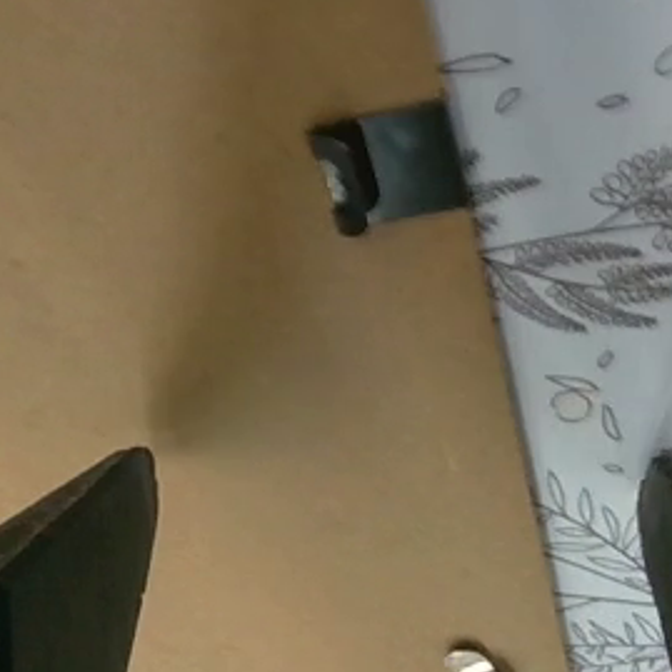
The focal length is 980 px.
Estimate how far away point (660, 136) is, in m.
0.121
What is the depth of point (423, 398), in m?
0.150
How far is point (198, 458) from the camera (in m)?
0.163
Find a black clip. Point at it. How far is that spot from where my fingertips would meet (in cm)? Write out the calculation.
Where the fingertips would meet: at (396, 476), depth ≈ 14.9 cm
Black clip: at (390, 163), depth ≈ 12.7 cm
Ahead = object depth − fingertip depth = 12.7 − 14.9 = -2.2 cm
Right of the fingertips ≈ 0.0 cm
Down from the fingertips ≈ -4.3 cm
Straight-line distance = √(ahead² + right² + down²) = √((-2.2)² + 0.0² + (-4.3)²) = 4.8 cm
